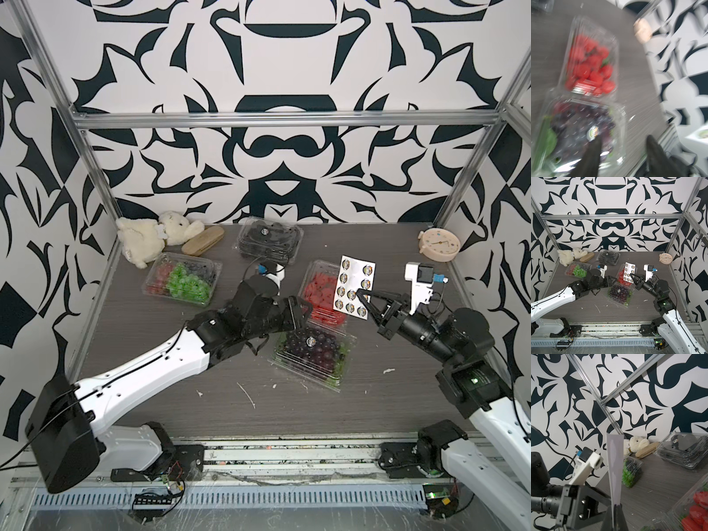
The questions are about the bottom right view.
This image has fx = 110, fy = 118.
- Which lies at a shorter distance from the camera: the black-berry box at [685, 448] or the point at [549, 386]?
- That's the black-berry box at [685, 448].
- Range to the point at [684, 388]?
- Roughly 19.8 inches from the viewpoint.
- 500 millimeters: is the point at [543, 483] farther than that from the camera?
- No.
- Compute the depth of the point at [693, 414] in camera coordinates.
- That's 21.4 inches.
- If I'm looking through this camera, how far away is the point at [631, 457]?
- I'd estimate 23.8 inches.
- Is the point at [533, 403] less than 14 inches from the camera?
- No.
